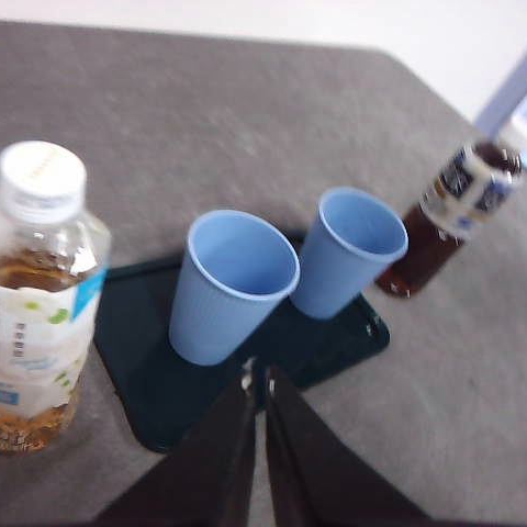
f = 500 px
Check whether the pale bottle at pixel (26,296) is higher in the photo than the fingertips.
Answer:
Yes.
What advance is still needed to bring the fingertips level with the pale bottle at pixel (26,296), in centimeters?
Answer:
8.4 cm along the approach axis.
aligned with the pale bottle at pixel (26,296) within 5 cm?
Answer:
No
